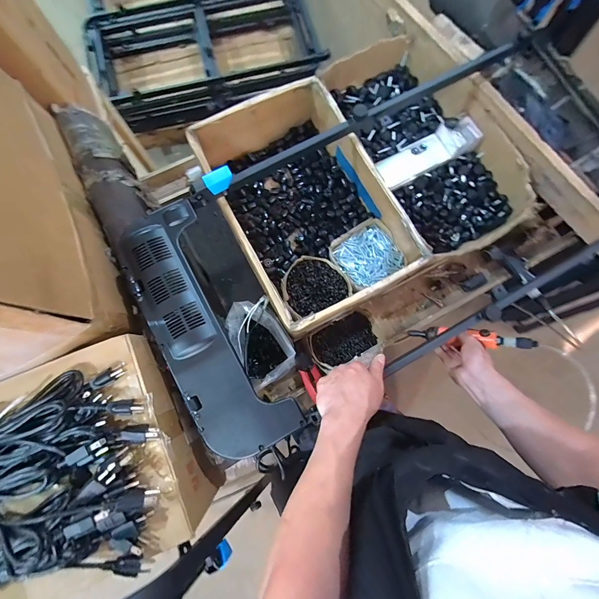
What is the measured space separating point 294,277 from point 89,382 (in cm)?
44.8

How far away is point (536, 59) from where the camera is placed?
74.5 cm

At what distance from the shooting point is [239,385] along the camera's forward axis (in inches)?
21.05

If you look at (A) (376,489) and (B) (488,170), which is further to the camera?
(B) (488,170)

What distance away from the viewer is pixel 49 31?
30.50 inches

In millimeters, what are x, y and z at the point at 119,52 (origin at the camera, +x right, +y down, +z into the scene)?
(-933, -1276, 1563)

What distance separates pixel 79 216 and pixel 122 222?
76 millimetres

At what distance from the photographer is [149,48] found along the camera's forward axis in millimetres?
1580

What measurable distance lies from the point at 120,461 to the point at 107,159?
2.013 feet

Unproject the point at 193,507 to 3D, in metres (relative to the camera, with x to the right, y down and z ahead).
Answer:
(-0.174, 0.341, 0.495)

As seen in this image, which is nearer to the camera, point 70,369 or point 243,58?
point 70,369

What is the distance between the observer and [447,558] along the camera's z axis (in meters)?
0.246

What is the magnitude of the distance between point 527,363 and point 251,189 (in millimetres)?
757

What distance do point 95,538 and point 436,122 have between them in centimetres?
114.5

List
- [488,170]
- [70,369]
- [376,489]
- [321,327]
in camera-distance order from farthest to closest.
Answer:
[488,170] > [321,327] > [70,369] > [376,489]

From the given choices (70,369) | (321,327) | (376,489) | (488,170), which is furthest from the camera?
(488,170)

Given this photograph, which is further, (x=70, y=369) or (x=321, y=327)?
(x=321, y=327)

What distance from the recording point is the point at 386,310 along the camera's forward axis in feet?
2.703

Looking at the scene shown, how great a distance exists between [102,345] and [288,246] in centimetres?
47.2

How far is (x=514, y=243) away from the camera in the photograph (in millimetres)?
891

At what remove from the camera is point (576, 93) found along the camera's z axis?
0.682 m

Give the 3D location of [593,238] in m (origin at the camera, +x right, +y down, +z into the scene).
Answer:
(0.737, -0.153, 0.758)

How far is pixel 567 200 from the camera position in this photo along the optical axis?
74.2 cm
